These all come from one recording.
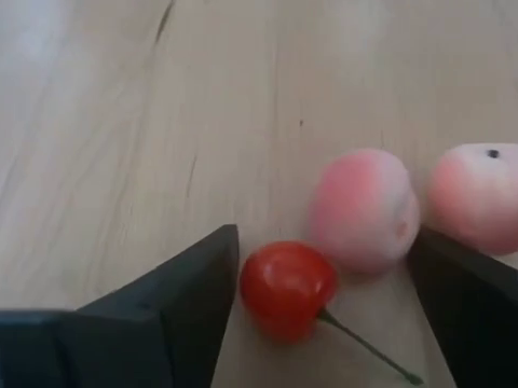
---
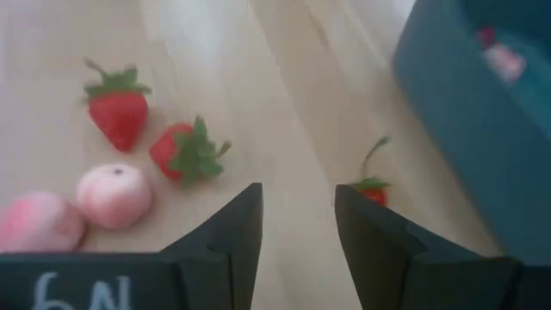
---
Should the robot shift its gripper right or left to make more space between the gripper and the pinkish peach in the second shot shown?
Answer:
right
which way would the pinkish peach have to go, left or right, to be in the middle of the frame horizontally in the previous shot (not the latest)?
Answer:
left
